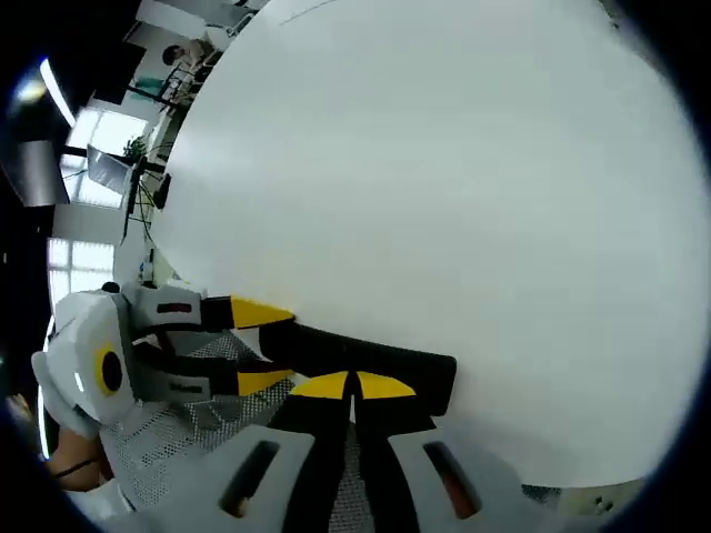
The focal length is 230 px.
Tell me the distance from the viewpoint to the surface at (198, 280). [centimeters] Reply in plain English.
In this image, the depth of the surface at (198, 280) is roughly 28.2 centimeters.

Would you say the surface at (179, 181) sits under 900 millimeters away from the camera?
yep

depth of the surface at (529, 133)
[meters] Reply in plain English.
In camera coordinates, the surface at (529, 133) has a depth of 0.095 meters.

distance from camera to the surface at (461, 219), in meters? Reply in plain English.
The surface at (461, 219) appears at a camera distance of 0.119 meters.

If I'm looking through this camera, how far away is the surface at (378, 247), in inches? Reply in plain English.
Relative to the camera, the surface at (378, 247) sits at a depth of 5.7 inches.

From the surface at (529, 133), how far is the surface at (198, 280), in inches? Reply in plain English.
The surface at (198, 280) lies at a distance from the surface at (529, 133) of about 15.4 inches.

